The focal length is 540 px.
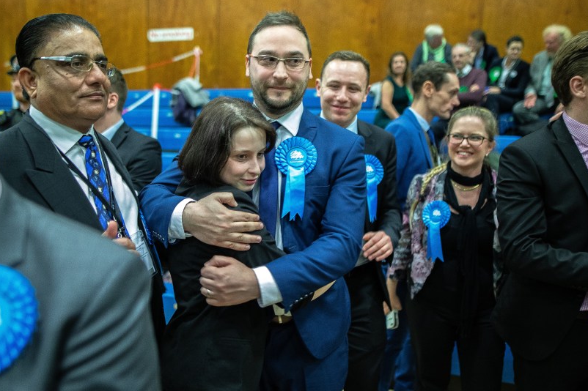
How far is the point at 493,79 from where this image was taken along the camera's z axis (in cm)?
658

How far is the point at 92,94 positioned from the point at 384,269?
2464 millimetres

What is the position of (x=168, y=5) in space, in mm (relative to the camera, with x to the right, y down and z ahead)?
(-2143, -3258, 9300)

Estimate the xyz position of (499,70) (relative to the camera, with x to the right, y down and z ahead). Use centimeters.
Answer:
(244, -149, 656)

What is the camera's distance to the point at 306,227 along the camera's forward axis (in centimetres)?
168

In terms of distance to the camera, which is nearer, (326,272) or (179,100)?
(326,272)

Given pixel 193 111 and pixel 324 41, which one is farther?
pixel 324 41

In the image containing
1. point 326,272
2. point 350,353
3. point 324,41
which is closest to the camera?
point 326,272

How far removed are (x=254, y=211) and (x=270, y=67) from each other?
54cm

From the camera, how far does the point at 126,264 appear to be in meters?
0.75

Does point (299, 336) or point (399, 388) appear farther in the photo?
point (399, 388)

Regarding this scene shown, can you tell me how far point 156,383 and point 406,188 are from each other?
95.7 inches

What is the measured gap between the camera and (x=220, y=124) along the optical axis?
1.55m

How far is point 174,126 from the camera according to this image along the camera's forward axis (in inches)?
299

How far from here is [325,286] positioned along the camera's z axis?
67.7 inches

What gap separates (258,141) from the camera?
157 centimetres

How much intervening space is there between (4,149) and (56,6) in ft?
31.5

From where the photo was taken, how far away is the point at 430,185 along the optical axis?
258 cm

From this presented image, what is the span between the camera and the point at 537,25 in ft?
25.9

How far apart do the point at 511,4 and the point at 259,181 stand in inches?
297

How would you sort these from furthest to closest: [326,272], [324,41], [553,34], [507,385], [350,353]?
1. [324,41]
2. [553,34]
3. [507,385]
4. [350,353]
5. [326,272]

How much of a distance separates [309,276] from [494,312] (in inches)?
38.3

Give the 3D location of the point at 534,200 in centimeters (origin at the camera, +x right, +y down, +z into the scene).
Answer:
(80, 2, 184)
